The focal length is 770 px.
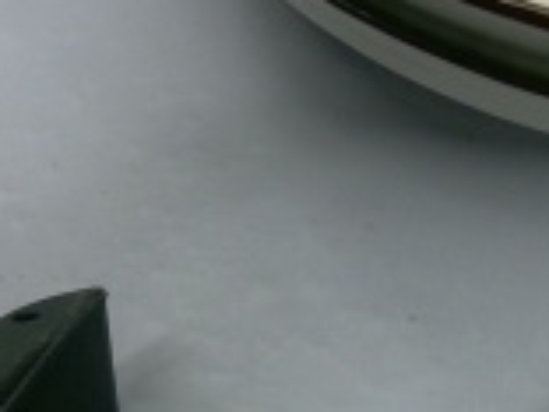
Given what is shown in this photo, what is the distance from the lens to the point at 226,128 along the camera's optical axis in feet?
0.403

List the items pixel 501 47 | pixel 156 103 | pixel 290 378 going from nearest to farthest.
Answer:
1. pixel 501 47
2. pixel 290 378
3. pixel 156 103

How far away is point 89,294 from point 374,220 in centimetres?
4.4

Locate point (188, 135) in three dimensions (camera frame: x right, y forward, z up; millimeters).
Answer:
(-13, 123, 11)

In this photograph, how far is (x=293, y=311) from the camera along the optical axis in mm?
107

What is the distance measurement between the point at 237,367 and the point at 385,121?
45mm

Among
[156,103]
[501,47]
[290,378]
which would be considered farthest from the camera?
[156,103]

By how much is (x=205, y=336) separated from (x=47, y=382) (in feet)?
0.112

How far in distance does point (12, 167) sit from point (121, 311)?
31 millimetres

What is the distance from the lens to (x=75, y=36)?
0.439 ft

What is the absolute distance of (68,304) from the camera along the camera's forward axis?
86 mm

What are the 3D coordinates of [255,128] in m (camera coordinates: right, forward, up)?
(-0.003, 0.122, 0.012)

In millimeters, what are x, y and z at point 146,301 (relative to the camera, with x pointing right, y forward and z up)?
(-18, 111, -14)

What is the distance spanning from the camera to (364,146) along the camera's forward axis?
0.391 feet

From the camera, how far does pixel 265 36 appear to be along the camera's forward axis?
0.429 ft

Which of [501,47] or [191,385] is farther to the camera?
[191,385]

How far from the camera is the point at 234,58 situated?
12.9 centimetres

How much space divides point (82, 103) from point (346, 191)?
45 millimetres

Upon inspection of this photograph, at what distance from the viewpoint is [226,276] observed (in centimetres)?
11.1

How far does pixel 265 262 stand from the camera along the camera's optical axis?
0.111 m

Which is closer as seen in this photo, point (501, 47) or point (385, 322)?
point (501, 47)

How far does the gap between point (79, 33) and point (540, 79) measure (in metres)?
0.082
